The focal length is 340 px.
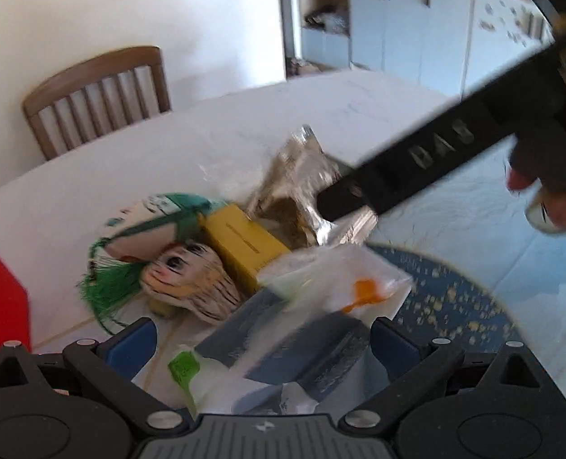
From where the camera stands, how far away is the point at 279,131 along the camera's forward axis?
384 millimetres

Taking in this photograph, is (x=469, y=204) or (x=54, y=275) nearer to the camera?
(x=54, y=275)

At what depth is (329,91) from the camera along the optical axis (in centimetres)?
47.4

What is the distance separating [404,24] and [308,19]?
107.1 centimetres

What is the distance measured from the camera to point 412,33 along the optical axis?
1847 millimetres

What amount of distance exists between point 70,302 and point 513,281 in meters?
0.340

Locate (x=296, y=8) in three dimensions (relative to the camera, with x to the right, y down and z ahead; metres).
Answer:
(0.148, -1.959, 2.526)

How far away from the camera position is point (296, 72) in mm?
2669

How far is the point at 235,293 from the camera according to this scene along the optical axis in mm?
198

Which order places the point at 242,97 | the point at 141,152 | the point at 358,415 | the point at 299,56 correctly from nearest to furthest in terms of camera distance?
the point at 358,415 < the point at 141,152 < the point at 242,97 < the point at 299,56

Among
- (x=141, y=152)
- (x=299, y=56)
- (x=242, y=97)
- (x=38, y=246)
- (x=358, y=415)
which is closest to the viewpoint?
(x=358, y=415)

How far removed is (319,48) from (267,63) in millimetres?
1720

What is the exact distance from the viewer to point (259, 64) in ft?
3.978

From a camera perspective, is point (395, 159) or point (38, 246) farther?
point (38, 246)

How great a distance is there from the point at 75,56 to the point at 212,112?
74.2 cm

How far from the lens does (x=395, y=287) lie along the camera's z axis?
0.146 metres

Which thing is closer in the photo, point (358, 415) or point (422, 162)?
point (358, 415)

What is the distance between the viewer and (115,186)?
324 mm

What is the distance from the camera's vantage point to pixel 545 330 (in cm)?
17.9

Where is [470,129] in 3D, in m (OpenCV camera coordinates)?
(0.060, -0.032, 0.093)

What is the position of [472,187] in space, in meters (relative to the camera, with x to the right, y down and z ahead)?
(0.187, -0.042, 0.296)

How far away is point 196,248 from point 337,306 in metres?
0.103

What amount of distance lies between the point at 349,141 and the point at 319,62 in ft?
9.012
